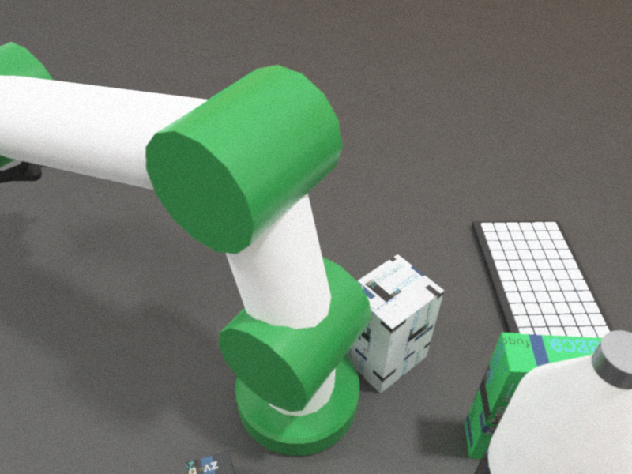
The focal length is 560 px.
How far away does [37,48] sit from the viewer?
124.2cm

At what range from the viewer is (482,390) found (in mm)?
559

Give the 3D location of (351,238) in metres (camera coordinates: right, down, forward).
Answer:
(0.053, 0.002, 0.831)

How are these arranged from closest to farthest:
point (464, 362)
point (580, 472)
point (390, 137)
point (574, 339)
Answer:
1. point (580, 472)
2. point (574, 339)
3. point (464, 362)
4. point (390, 137)

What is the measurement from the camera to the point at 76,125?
0.463 meters

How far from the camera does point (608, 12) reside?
1428 mm

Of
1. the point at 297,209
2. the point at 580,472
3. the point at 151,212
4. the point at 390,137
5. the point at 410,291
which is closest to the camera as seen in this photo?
the point at 580,472

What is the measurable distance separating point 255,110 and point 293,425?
0.339 metres

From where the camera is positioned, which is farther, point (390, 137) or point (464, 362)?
point (390, 137)

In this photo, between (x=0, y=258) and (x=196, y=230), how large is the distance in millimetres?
501

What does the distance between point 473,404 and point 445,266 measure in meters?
0.244

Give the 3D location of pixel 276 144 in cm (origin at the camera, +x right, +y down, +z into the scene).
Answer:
(-2.8, -6.5, 39.3)

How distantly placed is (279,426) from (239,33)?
0.999m

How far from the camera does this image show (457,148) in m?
0.997

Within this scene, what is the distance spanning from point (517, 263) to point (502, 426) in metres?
0.407

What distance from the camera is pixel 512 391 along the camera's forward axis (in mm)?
500

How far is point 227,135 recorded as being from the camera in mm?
375

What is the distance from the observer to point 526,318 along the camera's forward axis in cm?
70.8

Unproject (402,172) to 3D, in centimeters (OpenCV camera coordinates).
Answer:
(14.5, -10.8, 94.4)

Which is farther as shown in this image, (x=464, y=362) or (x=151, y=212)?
(x=151, y=212)

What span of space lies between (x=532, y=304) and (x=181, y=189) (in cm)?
50.4

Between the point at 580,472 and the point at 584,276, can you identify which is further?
the point at 584,276

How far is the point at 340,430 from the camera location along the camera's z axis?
0.590 m
